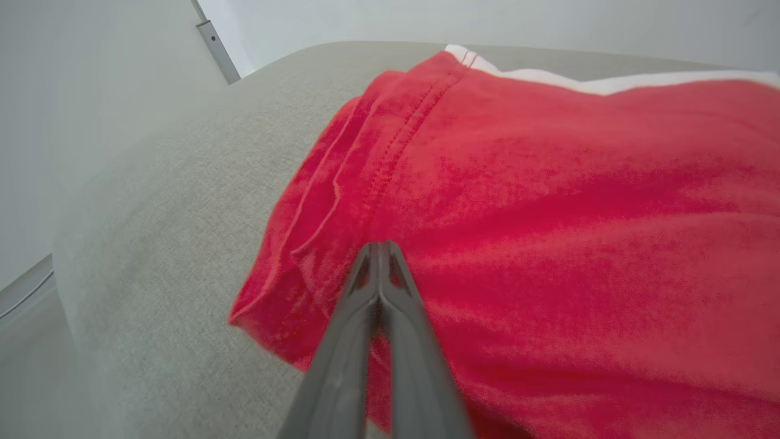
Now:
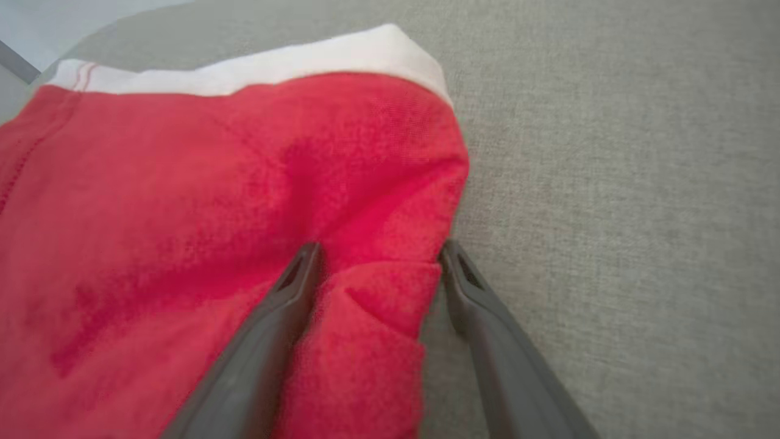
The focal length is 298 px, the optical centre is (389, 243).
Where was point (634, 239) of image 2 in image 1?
out of view
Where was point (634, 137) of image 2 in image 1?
out of view
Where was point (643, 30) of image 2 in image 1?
out of view
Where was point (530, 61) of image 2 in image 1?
out of view
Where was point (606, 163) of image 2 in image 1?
out of view
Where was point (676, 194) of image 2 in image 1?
out of view
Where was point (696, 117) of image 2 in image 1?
out of view
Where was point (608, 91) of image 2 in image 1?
out of view
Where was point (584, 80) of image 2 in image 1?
out of view
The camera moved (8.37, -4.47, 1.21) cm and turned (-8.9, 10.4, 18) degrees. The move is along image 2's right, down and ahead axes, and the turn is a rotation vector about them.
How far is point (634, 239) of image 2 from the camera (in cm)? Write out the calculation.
In image 1: out of view, so can't triangulate
Estimated depth ≈ 9.0 cm
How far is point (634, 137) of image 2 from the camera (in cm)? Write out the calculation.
In image 1: out of view, so can't triangulate
Estimated depth ≈ 10.4 cm
